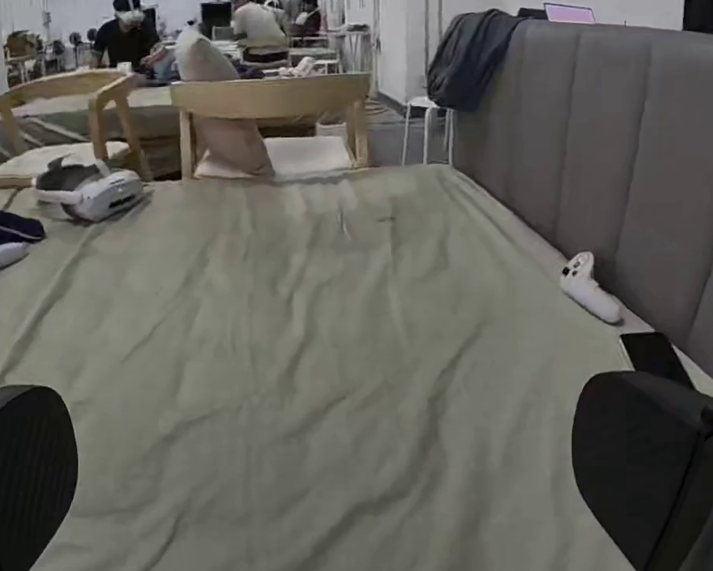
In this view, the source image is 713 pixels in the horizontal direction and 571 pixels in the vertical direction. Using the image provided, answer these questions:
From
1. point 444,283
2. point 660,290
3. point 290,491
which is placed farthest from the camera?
point 444,283

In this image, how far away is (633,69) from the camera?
0.47 m

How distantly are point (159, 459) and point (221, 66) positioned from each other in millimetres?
869

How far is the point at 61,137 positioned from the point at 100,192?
1.41m

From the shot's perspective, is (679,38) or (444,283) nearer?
(679,38)

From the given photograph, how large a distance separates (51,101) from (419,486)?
2431 millimetres

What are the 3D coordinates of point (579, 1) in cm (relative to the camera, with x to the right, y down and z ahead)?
(132.6, -151.5, 199.5)

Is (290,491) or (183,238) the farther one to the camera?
(183,238)

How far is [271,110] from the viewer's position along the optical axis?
953 millimetres

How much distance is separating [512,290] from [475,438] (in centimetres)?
27.9

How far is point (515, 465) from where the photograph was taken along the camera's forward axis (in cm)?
39.4

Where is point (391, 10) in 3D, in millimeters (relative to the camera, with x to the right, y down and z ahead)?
(352, -2429, 3486)

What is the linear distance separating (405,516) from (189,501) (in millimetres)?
181

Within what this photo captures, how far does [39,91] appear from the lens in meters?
1.31

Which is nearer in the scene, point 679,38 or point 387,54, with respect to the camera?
point 679,38

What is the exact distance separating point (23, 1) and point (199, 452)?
7937 mm

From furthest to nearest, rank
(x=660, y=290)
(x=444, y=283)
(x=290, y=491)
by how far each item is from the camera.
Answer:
1. (x=444, y=283)
2. (x=660, y=290)
3. (x=290, y=491)

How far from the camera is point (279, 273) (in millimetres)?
678

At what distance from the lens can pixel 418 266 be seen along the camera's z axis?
698mm

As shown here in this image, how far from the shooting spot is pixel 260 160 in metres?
1.10

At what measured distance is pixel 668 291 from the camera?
499 millimetres

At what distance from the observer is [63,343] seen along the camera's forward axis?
1.641 ft

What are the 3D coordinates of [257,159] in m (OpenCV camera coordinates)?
(-0.254, -0.317, 1.098)
